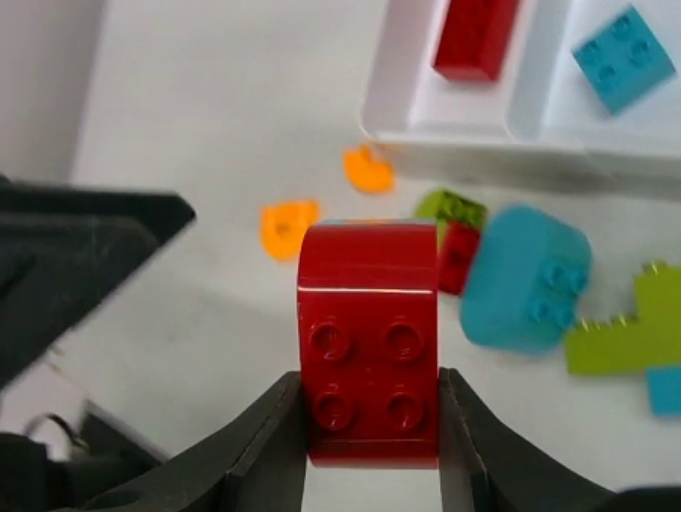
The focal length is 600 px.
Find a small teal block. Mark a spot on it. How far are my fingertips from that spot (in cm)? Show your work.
Where the fingertips would meet: pixel (373, 383), depth ≈ 14.9 cm
Small teal block: pixel (625, 62), depth ≈ 25.9 cm
Ahead = object depth - fingertip depth = 25.9 - 14.9 = 11.0 cm
Right of the fingertips ≈ 10.6 cm
Down from the fingertips ≈ -12.5 cm
Straight-line distance = √(ahead² + right² + down²) = √(11.0² + 10.6² + (-12.5)²) = 19.7 cm
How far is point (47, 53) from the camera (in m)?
0.658
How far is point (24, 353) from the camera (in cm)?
19.2
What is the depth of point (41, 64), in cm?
65.4
